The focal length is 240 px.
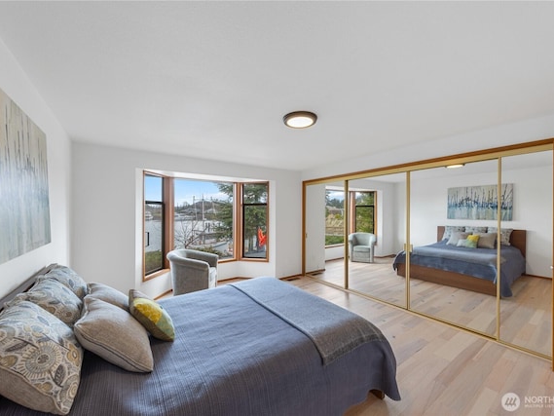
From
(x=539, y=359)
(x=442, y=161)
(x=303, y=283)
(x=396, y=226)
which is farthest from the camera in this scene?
(x=303, y=283)

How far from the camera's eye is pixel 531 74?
1588mm

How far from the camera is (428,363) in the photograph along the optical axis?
88.1 inches

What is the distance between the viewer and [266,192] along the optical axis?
519 centimetres

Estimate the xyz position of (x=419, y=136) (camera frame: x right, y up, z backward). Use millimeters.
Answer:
(1760, 877, -2921)

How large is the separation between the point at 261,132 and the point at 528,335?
357 cm

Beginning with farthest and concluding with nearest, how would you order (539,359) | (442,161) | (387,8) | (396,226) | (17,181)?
(396,226) → (442,161) → (539,359) → (17,181) → (387,8)

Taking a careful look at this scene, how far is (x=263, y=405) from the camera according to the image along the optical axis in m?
1.27

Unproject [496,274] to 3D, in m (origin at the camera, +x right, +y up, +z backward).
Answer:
(2.50, -0.75, -2.68)

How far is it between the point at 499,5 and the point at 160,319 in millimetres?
2491

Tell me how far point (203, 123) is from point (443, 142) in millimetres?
2907

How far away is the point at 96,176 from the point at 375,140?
374 cm

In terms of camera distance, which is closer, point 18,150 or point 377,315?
point 18,150

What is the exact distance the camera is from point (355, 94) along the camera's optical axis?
185 cm

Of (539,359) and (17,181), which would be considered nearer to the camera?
(17,181)

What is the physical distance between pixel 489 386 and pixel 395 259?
6.19 feet

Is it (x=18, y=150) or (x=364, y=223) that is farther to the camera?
(x=364, y=223)

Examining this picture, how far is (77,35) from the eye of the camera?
1231 mm

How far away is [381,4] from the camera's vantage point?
1.04 meters

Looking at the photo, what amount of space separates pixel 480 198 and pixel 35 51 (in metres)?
4.10

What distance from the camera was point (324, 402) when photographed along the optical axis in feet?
4.91

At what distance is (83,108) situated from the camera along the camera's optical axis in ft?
6.97

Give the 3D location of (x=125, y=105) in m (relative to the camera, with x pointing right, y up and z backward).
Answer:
(-1.30, 0.87, -2.05)
